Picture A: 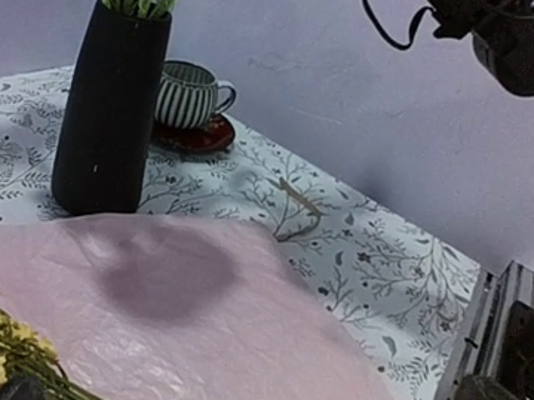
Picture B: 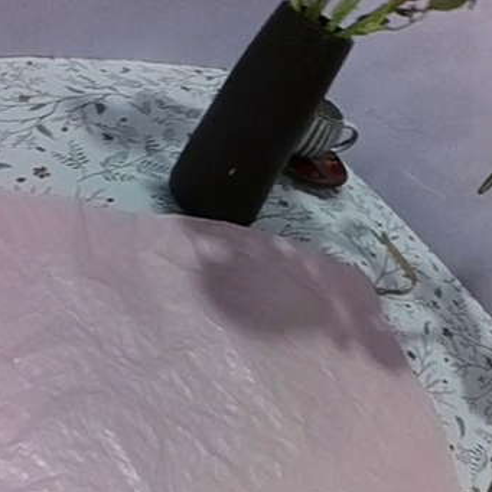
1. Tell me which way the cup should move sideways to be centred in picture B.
left
